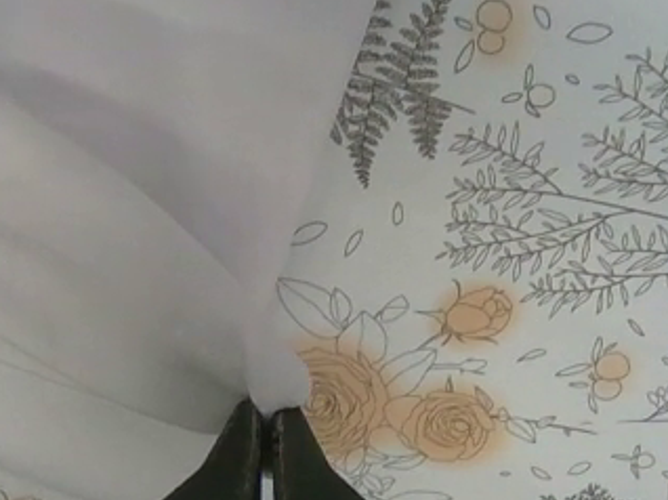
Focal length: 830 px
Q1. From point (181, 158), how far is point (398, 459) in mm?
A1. about 118 mm

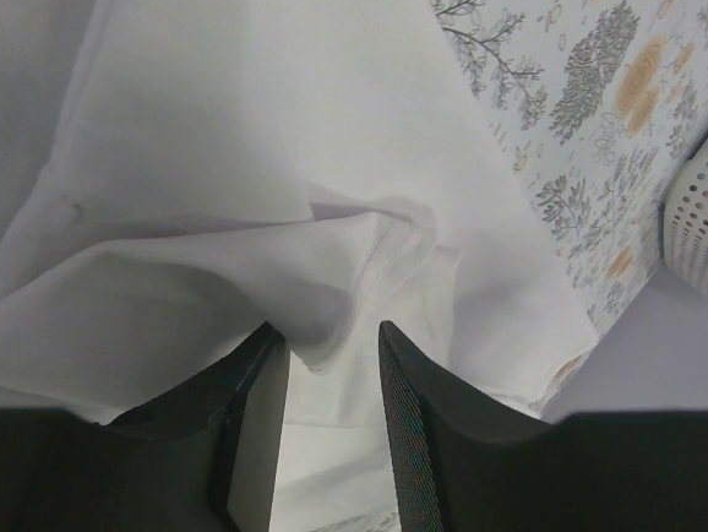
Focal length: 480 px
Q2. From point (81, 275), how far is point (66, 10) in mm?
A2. about 50 mm

